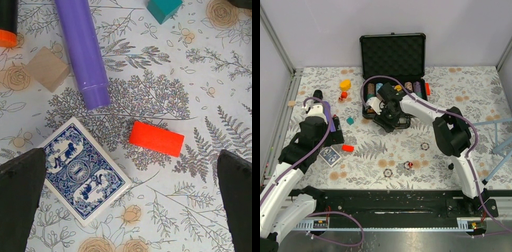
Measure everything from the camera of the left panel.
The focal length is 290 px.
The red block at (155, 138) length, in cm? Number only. 5.5
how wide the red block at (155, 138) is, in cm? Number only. 2.5
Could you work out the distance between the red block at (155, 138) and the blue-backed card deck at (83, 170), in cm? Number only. 7.9
